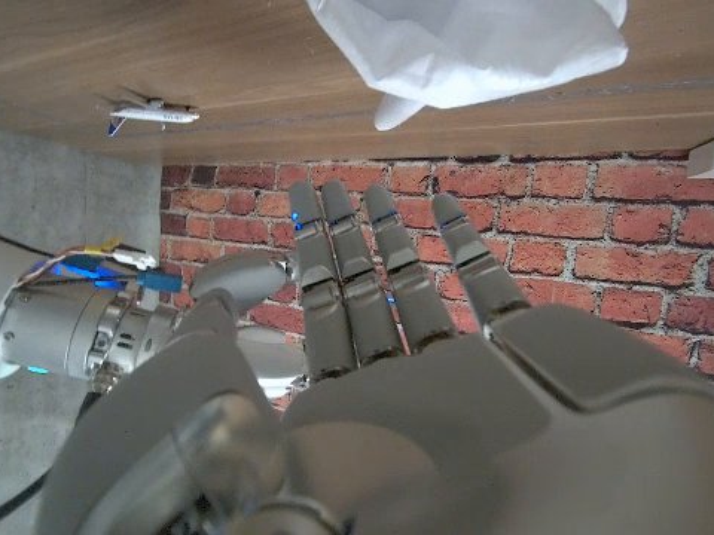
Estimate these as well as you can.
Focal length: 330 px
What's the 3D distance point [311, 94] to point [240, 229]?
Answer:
54 centimeters
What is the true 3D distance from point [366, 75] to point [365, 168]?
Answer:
57 centimeters
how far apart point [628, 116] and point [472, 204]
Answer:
28 centimeters
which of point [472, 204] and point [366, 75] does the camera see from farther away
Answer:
Point [472, 204]
